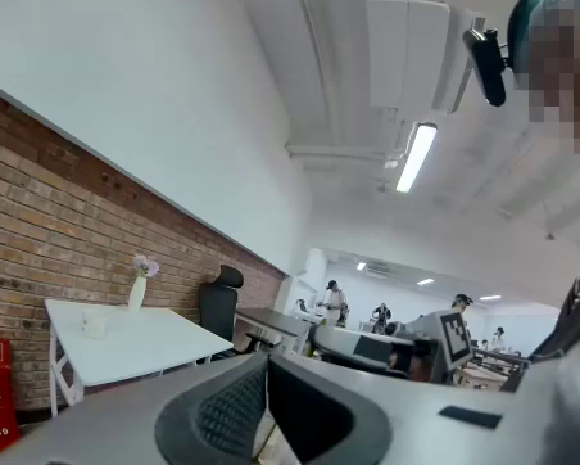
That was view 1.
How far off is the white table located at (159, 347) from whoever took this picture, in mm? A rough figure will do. 633
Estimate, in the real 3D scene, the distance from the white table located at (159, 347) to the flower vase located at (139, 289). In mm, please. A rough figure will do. 405
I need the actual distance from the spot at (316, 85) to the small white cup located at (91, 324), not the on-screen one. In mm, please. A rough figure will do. 2637
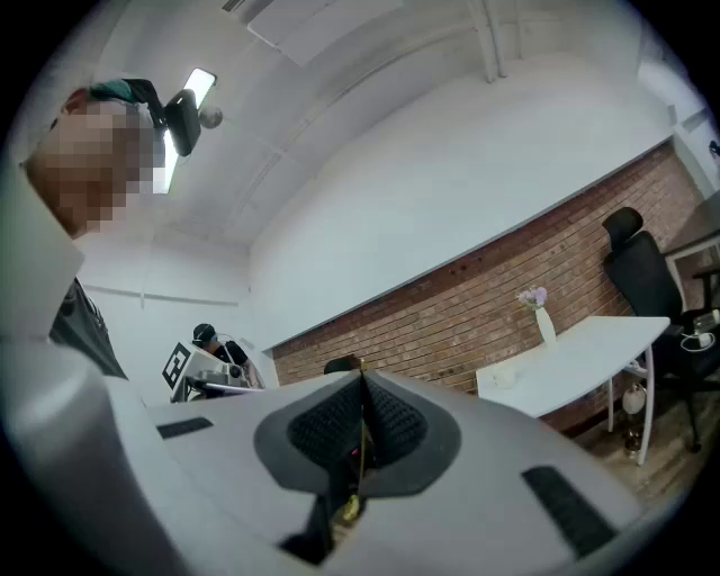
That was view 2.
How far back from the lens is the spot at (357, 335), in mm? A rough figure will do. 1420
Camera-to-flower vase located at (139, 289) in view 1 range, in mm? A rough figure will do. 860
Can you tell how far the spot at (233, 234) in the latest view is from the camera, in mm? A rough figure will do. 2323
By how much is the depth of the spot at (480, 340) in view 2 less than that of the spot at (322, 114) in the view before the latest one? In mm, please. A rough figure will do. 1364
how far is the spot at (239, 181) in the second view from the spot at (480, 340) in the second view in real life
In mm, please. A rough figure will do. 2920
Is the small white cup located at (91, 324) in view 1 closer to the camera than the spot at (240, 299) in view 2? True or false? True.
